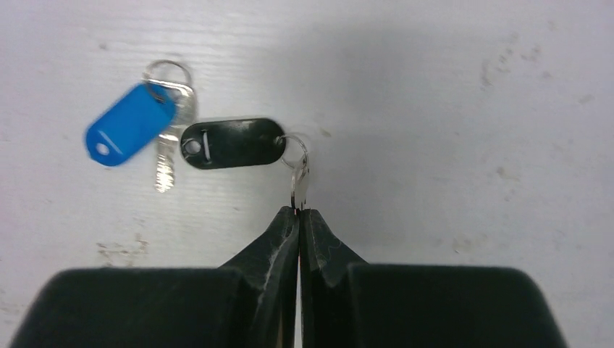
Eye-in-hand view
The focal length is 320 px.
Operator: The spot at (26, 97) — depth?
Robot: Approximately 138 millimeters.
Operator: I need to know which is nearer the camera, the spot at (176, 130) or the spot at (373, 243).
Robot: The spot at (176, 130).
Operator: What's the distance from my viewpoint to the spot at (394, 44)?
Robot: Approximately 140 millimeters.
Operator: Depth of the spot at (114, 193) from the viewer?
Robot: Approximately 153 millimeters.
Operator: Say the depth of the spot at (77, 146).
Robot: Approximately 146 millimeters.
